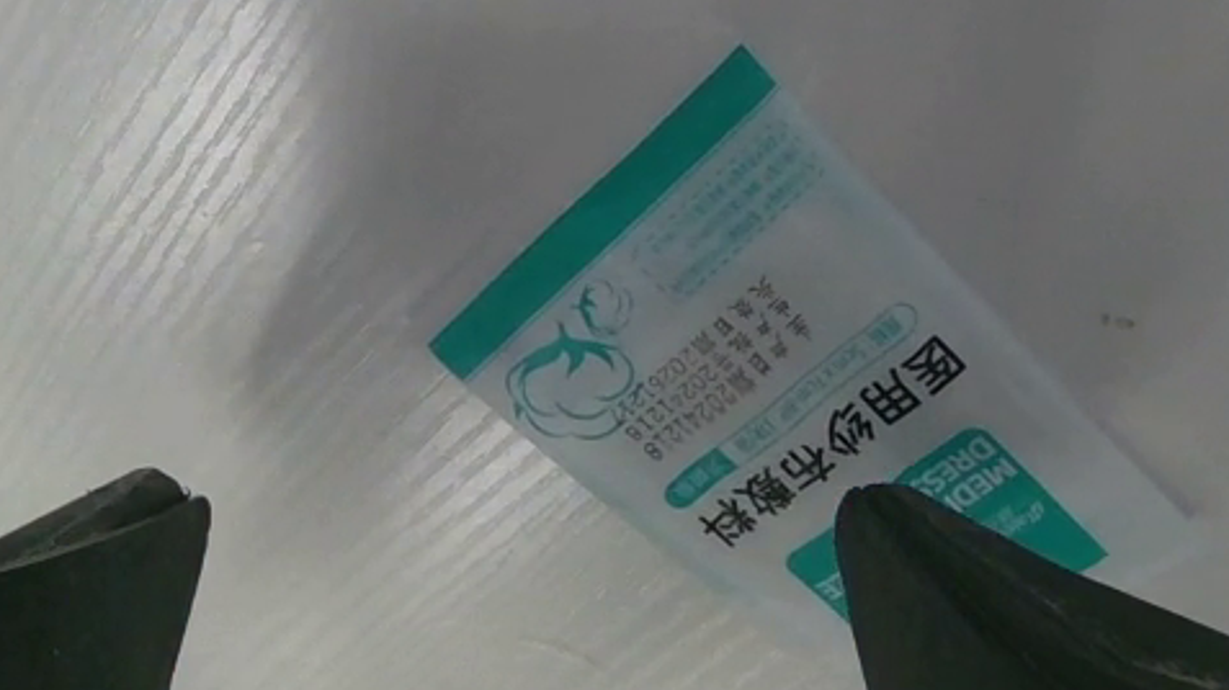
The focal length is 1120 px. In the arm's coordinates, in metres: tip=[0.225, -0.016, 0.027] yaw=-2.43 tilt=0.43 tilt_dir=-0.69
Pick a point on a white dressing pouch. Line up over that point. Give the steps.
White dressing pouch: at (730, 343)
Where the gripper would land: (527, 432)
Error right in the picture: about 0.029 m
Error up in the picture: about 0.015 m
Picture right, in the arm's axes = (cos(yaw), sin(yaw)) = (cos(-2.43), sin(-2.43)) = (-0.757, -0.653)
Picture up, in the arm's axes = (-sin(yaw), cos(yaw)) = (0.653, -0.757)
Move = error right * picture right + error up * picture up = 0.029 * (-0.757, -0.653) + 0.015 * (0.653, -0.757) = (-0.012, -0.030) m
New position = tip + move = (0.225, -0.016) + (-0.012, -0.030) = (0.213, -0.046) m
Length of the move = sqrt((-0.012)^2 + (-0.030)^2) = 0.032 m
Already lined up (within 0.02 m)? 0.032 >= 0.02, so no
